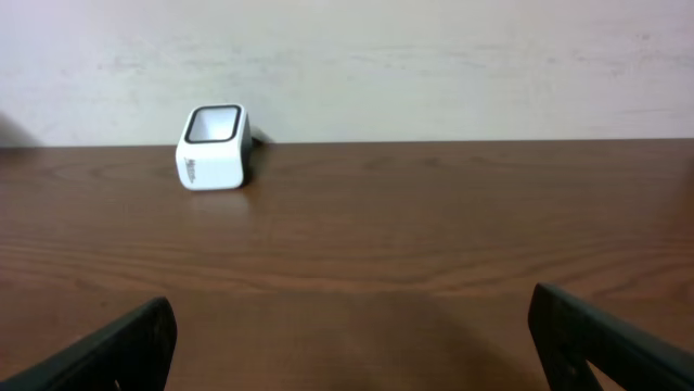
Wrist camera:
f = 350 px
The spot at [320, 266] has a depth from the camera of 35 cm.
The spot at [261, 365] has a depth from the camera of 26 cm.
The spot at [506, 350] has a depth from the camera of 26 cm.
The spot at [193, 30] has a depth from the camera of 53 cm.
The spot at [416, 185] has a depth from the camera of 47 cm.
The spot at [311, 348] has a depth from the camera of 27 cm.
